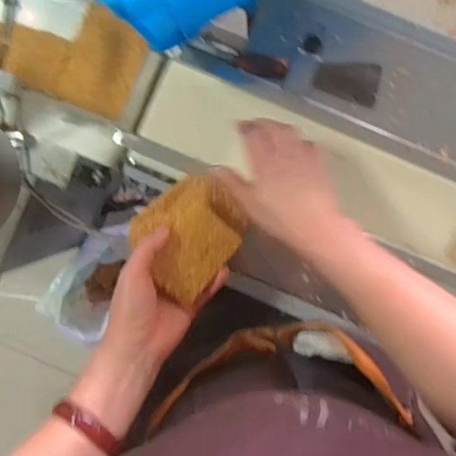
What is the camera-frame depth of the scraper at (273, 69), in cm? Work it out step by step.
Edge pixels: (190, 42), (379, 90)
Real size parallel to the image plane ≈ 23.7 cm
Apparent size = √((379 − 190)² + (90 − 42)²) = 195 px
Focal length ≈ 500 px
Distance = focal length × real size ÷ apparent size = 500 × 23.7 ÷ 195 = 60.8 cm
